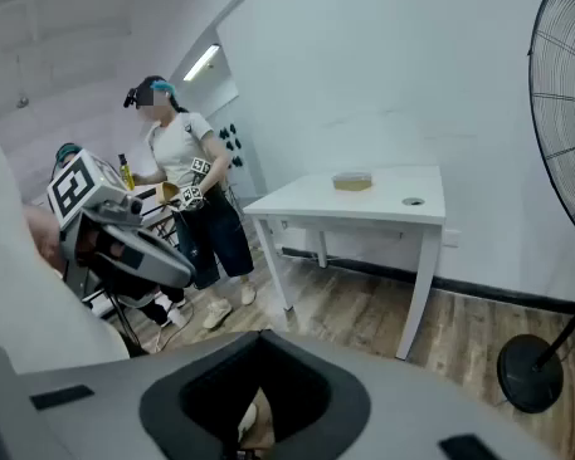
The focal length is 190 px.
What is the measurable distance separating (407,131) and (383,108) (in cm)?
16.2

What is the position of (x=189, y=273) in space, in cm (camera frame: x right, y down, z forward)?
(-9.9, 4.4, 17.4)

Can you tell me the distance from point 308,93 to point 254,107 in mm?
483

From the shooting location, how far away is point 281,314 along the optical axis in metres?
1.271

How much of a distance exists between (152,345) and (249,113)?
211.8 cm

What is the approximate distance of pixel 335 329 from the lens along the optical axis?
1.054 metres

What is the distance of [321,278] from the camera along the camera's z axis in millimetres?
1515

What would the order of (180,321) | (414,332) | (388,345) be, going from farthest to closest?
(180,321) → (388,345) → (414,332)

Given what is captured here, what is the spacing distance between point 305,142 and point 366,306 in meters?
1.137

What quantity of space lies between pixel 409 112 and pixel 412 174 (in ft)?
1.027

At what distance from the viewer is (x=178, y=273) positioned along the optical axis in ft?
0.543

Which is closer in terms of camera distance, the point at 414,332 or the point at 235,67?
the point at 414,332

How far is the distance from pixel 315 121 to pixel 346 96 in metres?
0.248

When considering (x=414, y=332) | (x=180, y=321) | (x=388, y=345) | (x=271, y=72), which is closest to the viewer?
(x=414, y=332)

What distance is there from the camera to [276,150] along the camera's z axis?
1.404 m

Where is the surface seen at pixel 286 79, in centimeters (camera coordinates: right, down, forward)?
(2.1, -96.5, 105.6)

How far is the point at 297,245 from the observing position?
1826mm

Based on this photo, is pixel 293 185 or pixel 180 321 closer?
pixel 293 185

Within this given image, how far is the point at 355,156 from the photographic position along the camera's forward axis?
3.503ft

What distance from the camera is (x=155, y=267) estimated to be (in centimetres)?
15.4

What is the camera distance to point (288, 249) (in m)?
1.908

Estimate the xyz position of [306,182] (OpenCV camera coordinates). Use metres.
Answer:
(0.111, -0.270, 1.085)

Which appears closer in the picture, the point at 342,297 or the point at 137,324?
the point at 342,297
